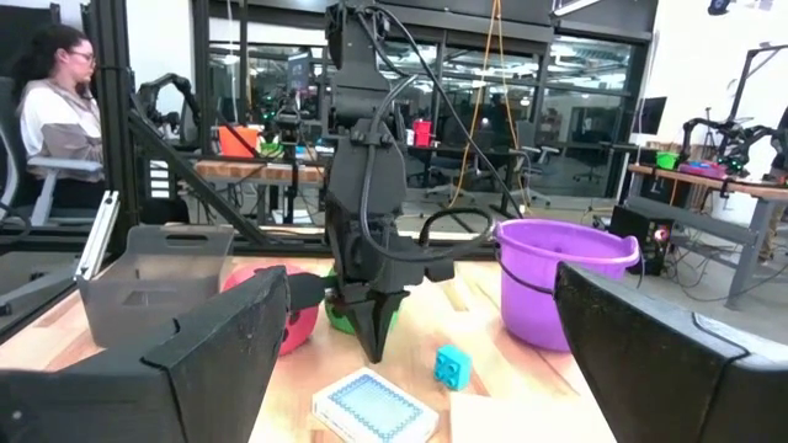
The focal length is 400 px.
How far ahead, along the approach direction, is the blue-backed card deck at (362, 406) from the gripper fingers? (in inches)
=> Around 6.7 in.
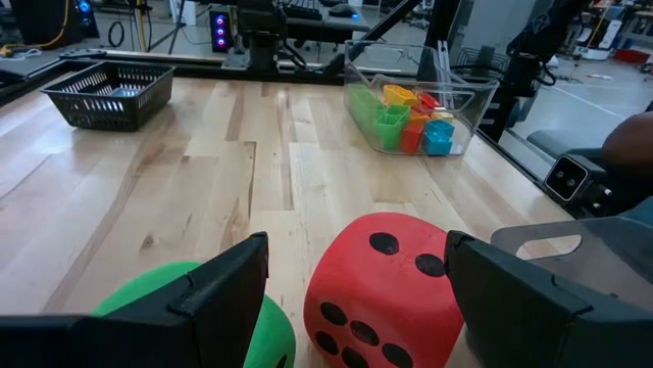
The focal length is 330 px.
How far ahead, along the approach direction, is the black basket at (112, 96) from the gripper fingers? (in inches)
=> Around 12.9 in.
